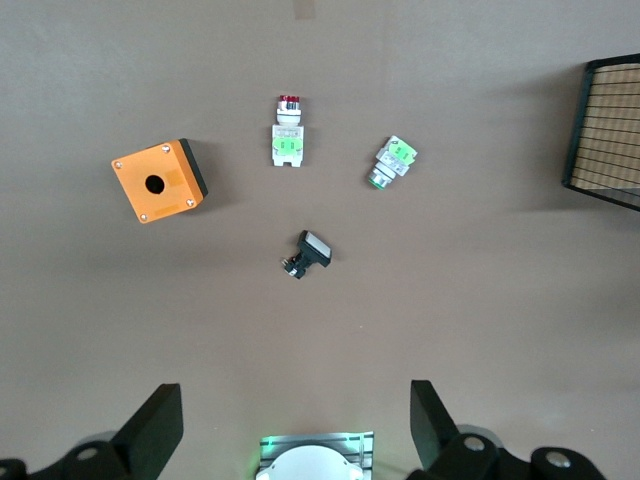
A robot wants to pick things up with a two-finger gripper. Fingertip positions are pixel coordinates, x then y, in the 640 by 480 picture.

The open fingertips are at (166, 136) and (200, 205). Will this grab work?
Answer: Yes

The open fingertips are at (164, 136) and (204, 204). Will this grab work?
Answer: Yes

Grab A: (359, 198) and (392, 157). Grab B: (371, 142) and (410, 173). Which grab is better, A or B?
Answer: B

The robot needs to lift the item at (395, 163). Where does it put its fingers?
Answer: [[369, 150], [405, 175]]

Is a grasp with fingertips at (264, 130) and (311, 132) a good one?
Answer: Yes

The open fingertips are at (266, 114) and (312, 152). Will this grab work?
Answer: Yes

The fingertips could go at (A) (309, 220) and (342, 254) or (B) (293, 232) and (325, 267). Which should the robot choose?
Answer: B

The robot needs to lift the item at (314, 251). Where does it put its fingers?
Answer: [[285, 242], [336, 263]]

